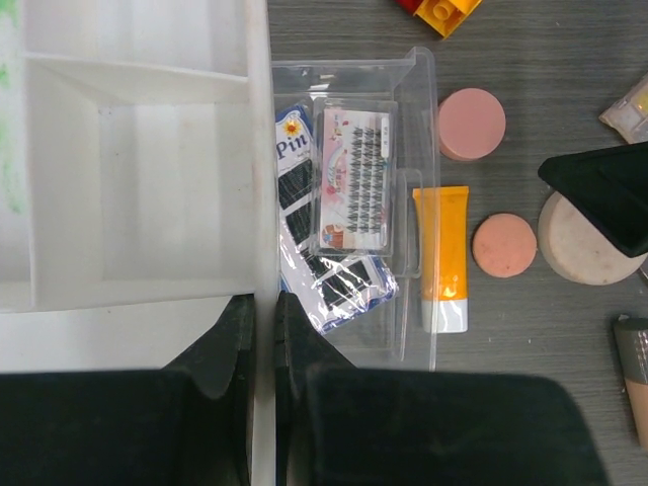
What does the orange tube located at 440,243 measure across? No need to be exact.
4 centimetres
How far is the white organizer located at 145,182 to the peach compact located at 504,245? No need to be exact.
30 centimetres
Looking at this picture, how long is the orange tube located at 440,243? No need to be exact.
12 centimetres
